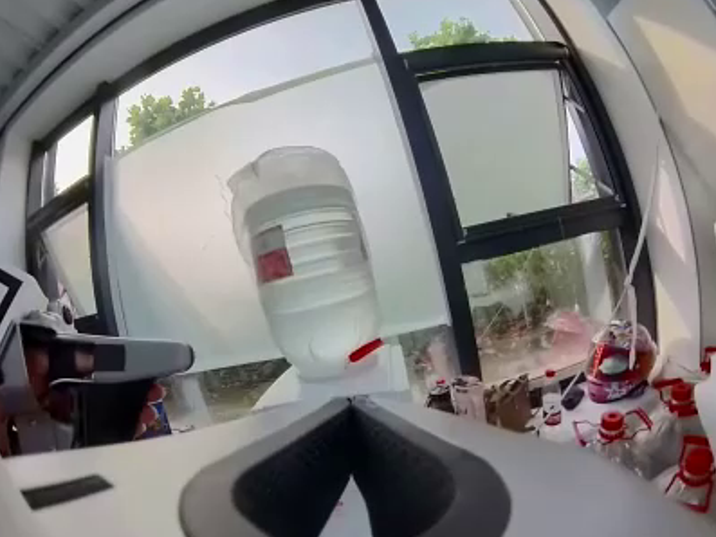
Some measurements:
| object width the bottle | 8.9 in |
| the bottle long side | 18.0 in |
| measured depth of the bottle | 19.4 in |
